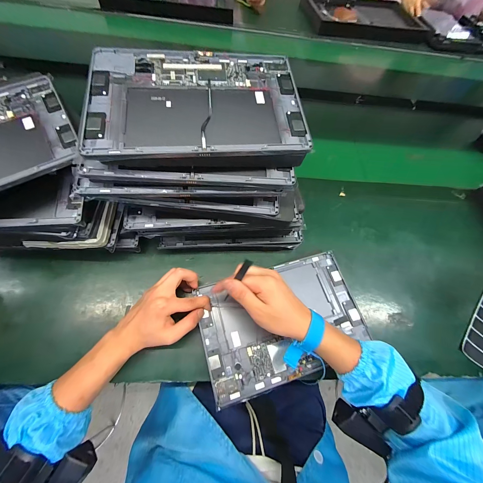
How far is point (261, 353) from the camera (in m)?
0.34
